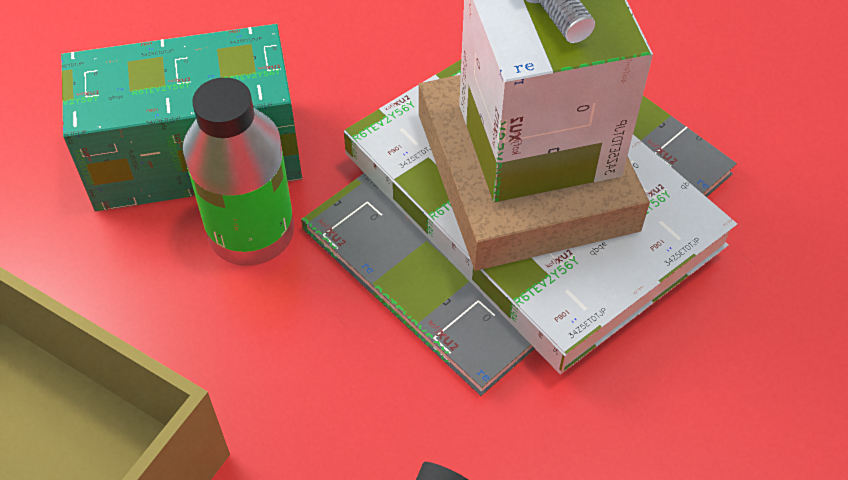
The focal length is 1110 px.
The nearer to the camera, of the box seen at (154, 112) and the spot at pixel (717, 5), is the box seen at (154, 112).
The bottle seen at (238, 174) appears at a camera distance of 581 mm.
In this image, the depth of the spot at pixel (286, 157) is roughly 663 mm.
Seen from the camera, the spot at pixel (434, 426) lies at a depth of 594 mm.
